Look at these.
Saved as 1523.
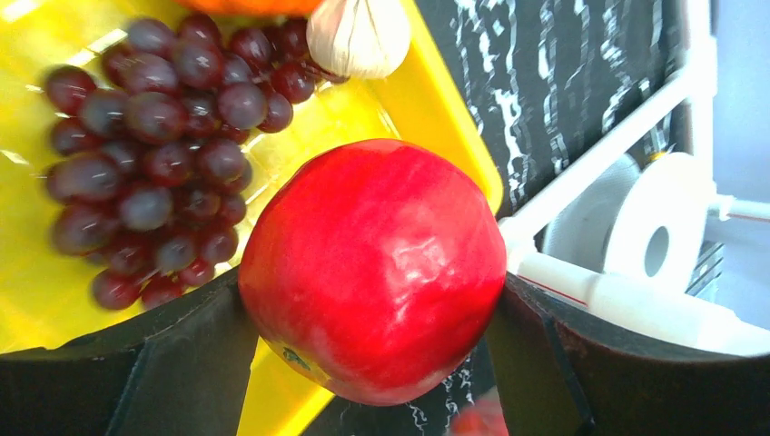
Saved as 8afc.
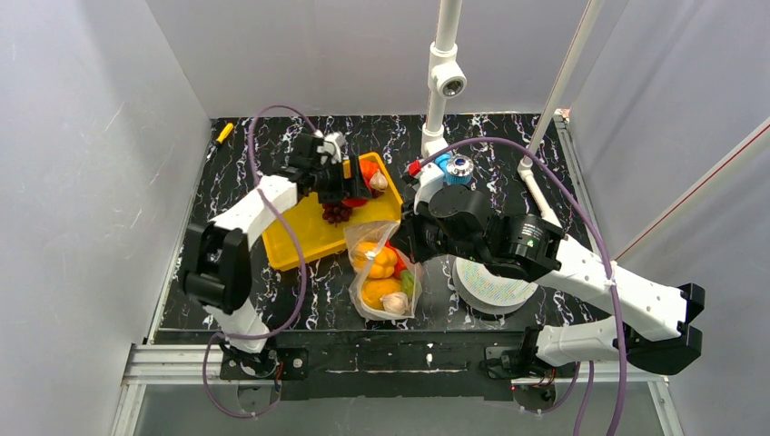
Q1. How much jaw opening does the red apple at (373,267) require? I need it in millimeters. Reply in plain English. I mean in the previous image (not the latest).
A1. 69mm or so.

